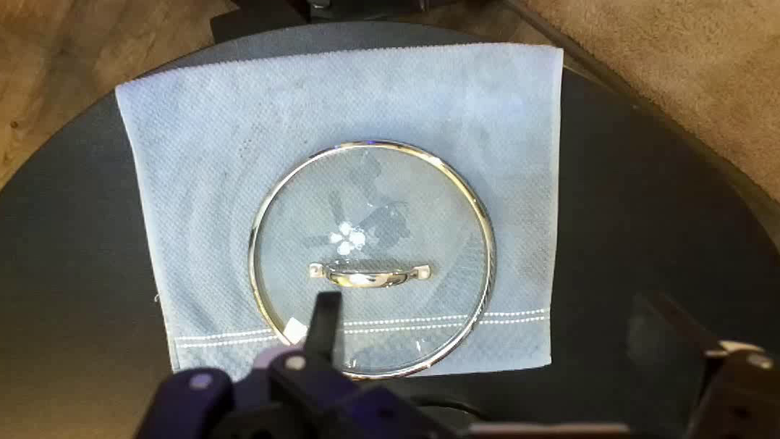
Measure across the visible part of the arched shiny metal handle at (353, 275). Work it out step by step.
Actual span: about 12.5 cm
Opposite edges: (309, 275), (428, 277)
Span in pixels = sqrt((428 - 309)^2 + (277 - 275)^2) = 119 px
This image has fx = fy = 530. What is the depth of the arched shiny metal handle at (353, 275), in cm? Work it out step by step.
Depth = focal length * actual span / span in pixels = 530 * 12.5 / 119 = 55.7 cm
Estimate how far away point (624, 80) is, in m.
1.11
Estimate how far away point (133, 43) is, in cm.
128.6
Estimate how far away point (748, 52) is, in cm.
107.5
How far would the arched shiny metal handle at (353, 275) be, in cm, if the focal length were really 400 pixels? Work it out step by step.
Depth = focal length * actual span / span in pixels = 400 * 12.5 / 119 = 42.0 cm
